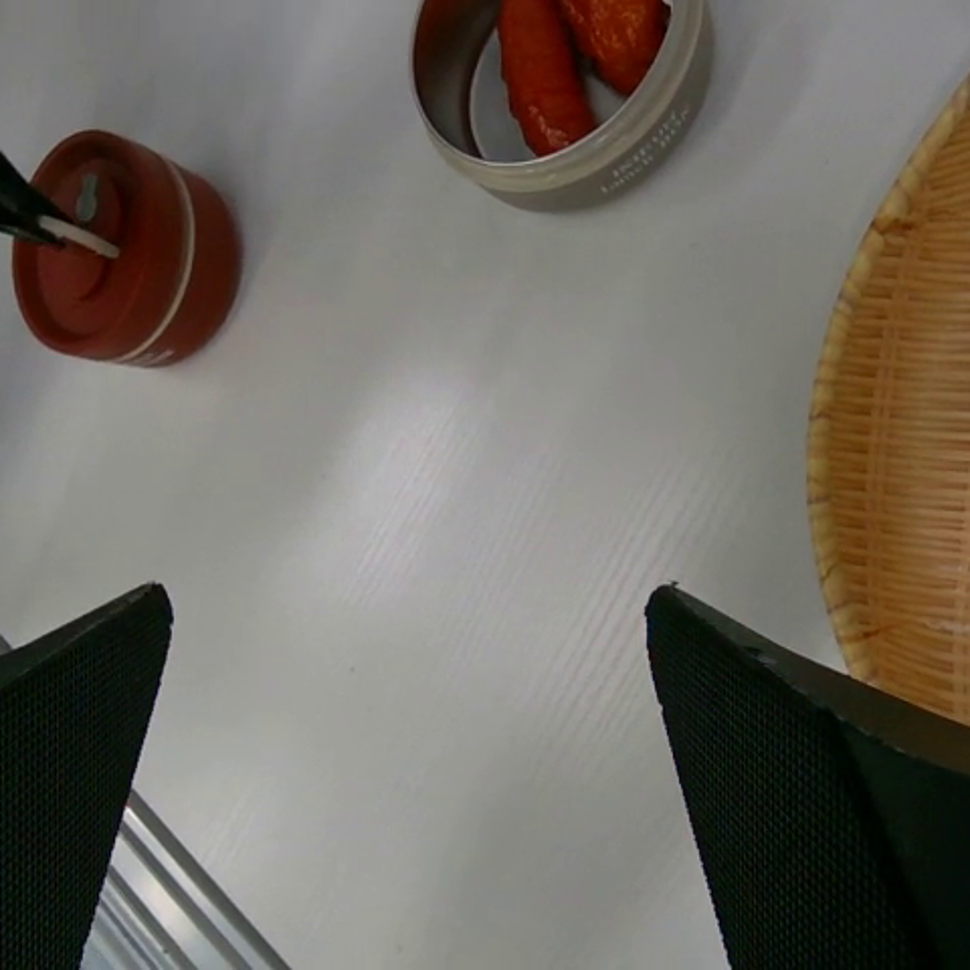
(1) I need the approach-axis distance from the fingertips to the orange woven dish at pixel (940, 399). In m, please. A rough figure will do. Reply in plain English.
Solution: Along the tool axis, the orange woven dish at pixel (940, 399) sits beyond the tool tip by 0.12 m.
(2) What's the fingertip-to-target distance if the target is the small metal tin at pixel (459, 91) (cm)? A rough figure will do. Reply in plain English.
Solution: From the fingertips, the distance to the small metal tin at pixel (459, 91) comes to 28 cm.
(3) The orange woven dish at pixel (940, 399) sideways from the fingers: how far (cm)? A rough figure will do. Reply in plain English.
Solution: For the fingers to line up with the orange woven dish at pixel (940, 399), the hand should shift 18 cm to the right.
